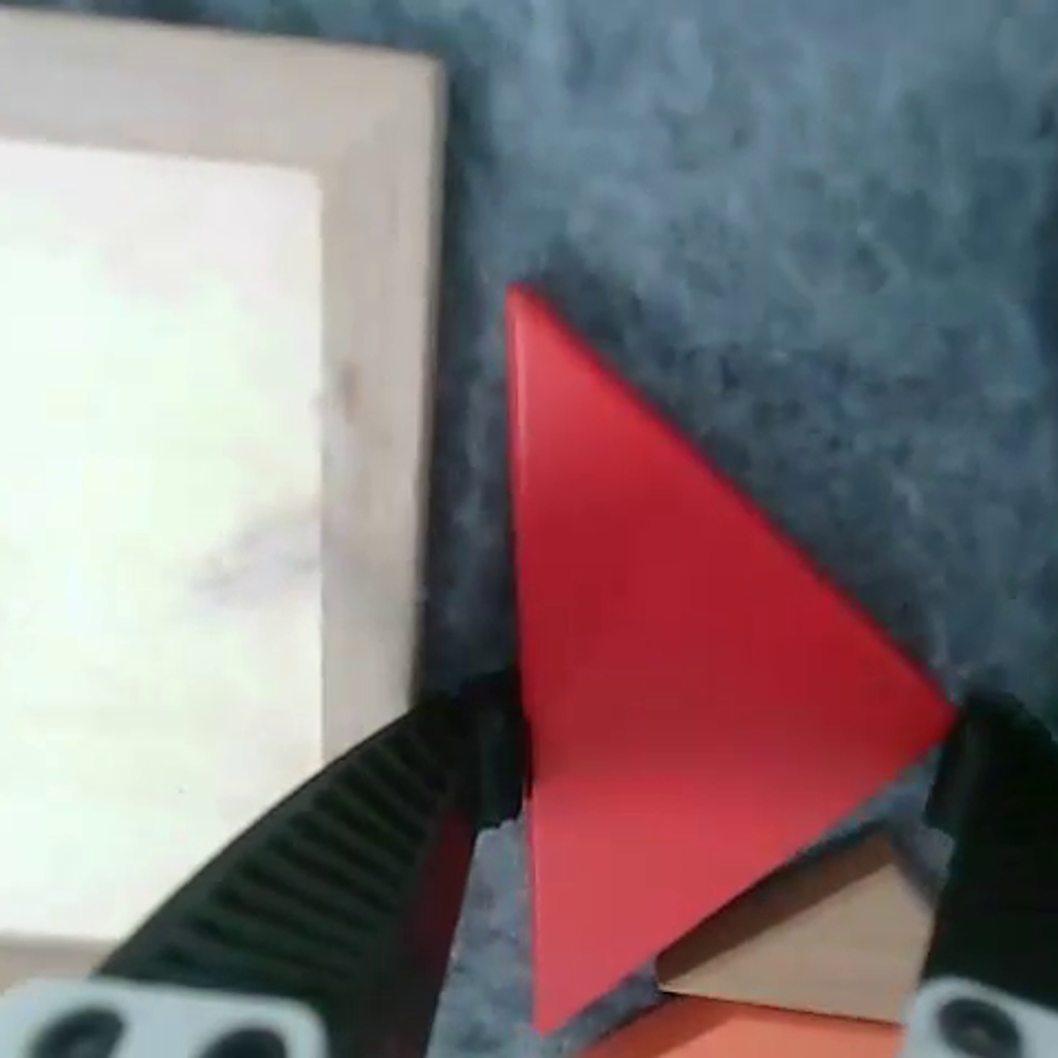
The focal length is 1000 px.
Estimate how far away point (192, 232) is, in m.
0.094
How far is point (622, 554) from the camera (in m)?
0.103
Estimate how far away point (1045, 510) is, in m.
0.105
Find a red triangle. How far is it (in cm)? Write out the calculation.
Pixel: (684, 640)
Opposite edges: (520, 659), (892, 643)
Span in the image = √((892 − 520)² + (659 − 643)²) = 372 px
True span ≈ 4.0 cm
Depth = focal length × true span / span in the image = 1000 × 4.0 / 372 = 10.8 cm
